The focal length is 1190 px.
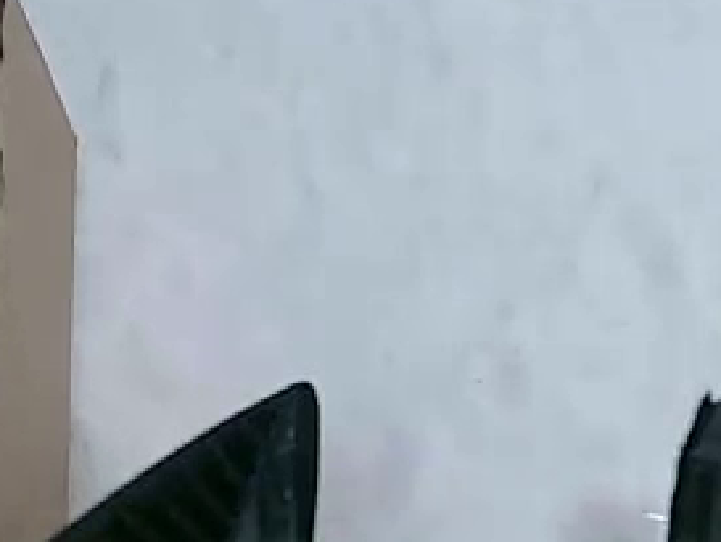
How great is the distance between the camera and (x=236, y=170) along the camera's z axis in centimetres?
23.2

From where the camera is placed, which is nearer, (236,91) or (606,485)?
(606,485)

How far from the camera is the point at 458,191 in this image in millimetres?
228

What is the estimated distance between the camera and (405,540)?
0.195m

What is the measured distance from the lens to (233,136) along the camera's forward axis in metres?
0.236

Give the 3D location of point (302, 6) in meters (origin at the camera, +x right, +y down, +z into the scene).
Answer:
(-0.012, -0.055, 0.252)

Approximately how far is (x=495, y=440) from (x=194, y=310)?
0.195 feet

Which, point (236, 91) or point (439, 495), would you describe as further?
point (236, 91)

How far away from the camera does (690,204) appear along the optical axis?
0.735 feet

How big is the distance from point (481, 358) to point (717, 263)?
0.048 meters

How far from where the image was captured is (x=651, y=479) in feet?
0.651

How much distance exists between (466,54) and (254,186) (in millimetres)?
52

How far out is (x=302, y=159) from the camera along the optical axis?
0.233 meters

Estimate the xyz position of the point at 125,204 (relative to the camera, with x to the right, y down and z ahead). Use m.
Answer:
(-0.045, -0.013, 0.229)

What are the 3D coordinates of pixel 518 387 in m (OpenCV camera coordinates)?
(0.028, 0.020, 0.207)

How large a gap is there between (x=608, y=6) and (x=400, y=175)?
60 millimetres

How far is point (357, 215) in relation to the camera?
22.6 centimetres

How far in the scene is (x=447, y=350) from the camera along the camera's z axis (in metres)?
0.212

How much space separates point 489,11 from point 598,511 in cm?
10.9
